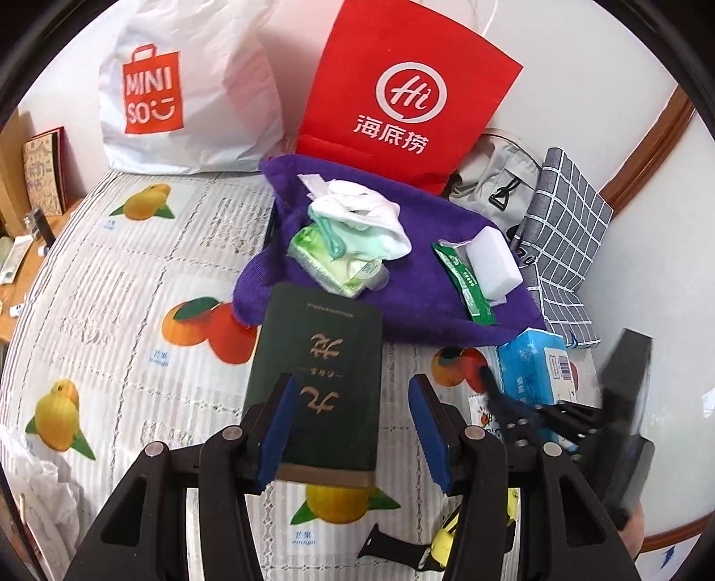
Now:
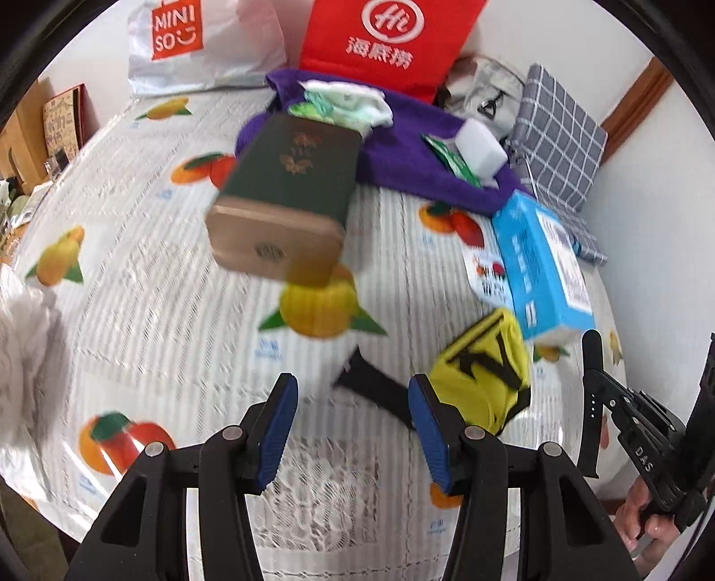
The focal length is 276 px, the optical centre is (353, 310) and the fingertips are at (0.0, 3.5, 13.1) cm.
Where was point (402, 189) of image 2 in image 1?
[417, 341]
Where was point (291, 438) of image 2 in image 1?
out of view
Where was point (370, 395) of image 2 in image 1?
[387, 557]
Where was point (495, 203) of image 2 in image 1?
[506, 339]
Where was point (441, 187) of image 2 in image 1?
[456, 338]
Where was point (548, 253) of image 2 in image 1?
[549, 394]
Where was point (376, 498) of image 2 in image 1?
out of view
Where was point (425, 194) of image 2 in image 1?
[439, 343]
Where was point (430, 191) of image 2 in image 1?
[444, 342]
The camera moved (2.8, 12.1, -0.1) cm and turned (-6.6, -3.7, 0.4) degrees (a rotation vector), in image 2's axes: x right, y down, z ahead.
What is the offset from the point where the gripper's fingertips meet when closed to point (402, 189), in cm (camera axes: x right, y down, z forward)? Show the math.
Match in image 1: (417, 341)
Lens distortion: too large to triangulate
Depth by eye ≈ 25.3 cm
Right of the camera ≈ 5.0 cm
Down from the camera ≈ -12.1 cm
From the fingertips = (right, down, depth) - fingertips = (5.0, -12.1, 25.3) - (0.0, 3.5, 13.1) = (5.0, -15.6, 12.2) cm
Is that point where the fingertips would close? no
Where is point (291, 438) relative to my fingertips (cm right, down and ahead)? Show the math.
Match in image 1: out of view, so can't triangulate
Depth by eye ≈ 14.9 cm
Right of the camera ≈ -3.7 cm
Down from the camera ≈ 7.7 cm
From the fingertips = (right, down, depth) - fingertips = (-3.7, 7.7, 14.9) - (0.0, 3.5, 13.1) = (-3.7, 4.2, 1.8) cm
Is that point where the fingertips would close? no
